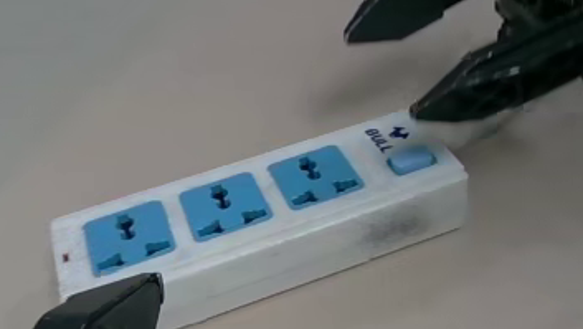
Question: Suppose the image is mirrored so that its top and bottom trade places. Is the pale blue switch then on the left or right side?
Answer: Right

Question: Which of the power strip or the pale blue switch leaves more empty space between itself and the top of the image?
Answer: The power strip

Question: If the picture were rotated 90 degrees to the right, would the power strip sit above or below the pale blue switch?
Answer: Above

